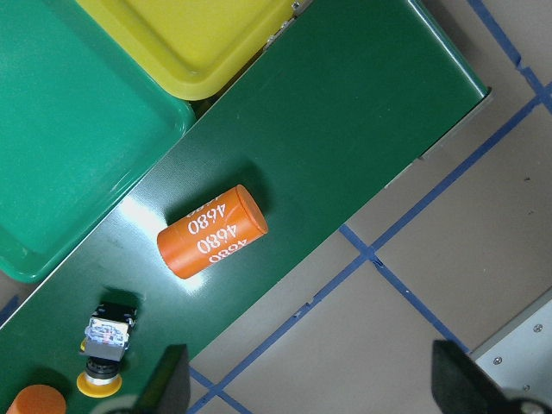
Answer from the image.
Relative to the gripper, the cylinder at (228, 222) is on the left.
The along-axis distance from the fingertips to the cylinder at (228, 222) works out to 16.3 centimeters.
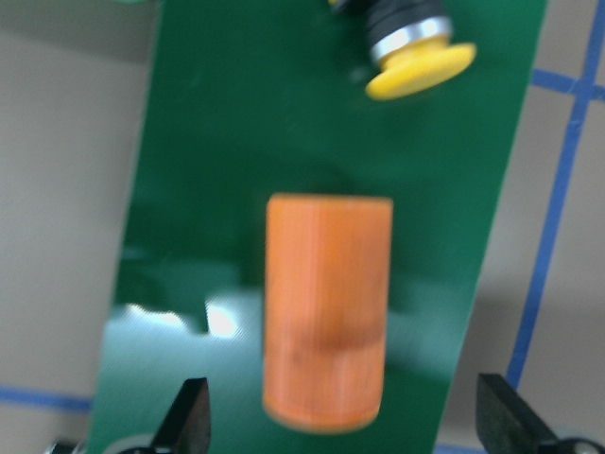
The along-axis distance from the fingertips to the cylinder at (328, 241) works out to 0.7 centimeters.
